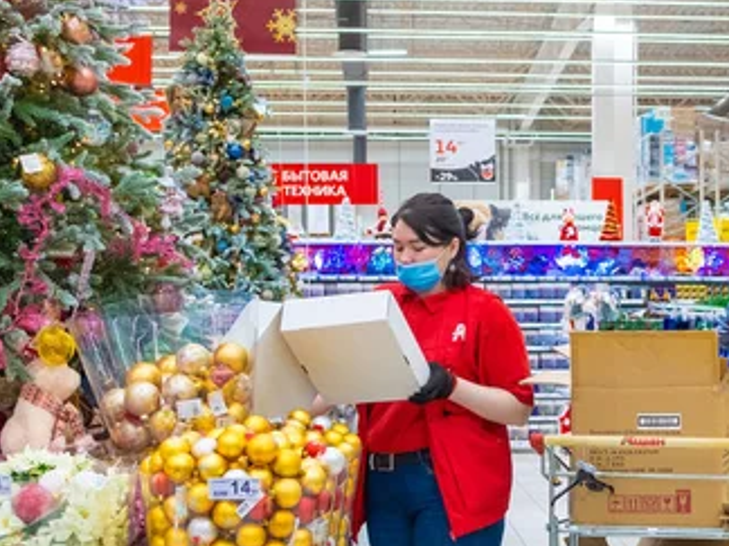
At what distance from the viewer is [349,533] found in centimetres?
339

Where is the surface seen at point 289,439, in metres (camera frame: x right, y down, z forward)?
(-0.14, 0.31, 2.48)

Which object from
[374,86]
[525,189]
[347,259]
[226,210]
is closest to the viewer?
[226,210]

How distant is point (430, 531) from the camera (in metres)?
3.44

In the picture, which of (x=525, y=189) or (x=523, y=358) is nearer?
(x=523, y=358)

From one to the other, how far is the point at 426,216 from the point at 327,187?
11.3m

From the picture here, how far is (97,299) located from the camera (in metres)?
3.21

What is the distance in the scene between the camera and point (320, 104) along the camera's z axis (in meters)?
26.8

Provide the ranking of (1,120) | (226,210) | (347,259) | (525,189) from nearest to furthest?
(1,120), (226,210), (347,259), (525,189)

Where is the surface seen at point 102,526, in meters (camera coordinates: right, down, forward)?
(-0.47, 0.45, 2.37)

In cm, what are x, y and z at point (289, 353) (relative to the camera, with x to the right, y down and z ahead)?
(-17, 19, 308)

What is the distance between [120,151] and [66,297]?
529 mm

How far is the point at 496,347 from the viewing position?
137 inches

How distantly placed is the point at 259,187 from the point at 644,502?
4653 millimetres

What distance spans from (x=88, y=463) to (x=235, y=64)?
529cm

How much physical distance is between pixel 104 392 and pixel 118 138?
26.9 inches

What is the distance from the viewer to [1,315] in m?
2.95

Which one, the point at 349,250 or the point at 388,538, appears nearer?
the point at 388,538

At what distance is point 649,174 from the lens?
14.8 meters

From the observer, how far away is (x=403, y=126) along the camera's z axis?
1156 inches

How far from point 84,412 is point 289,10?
5.43 meters

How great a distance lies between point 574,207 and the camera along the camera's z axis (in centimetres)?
1511

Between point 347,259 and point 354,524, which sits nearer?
point 354,524
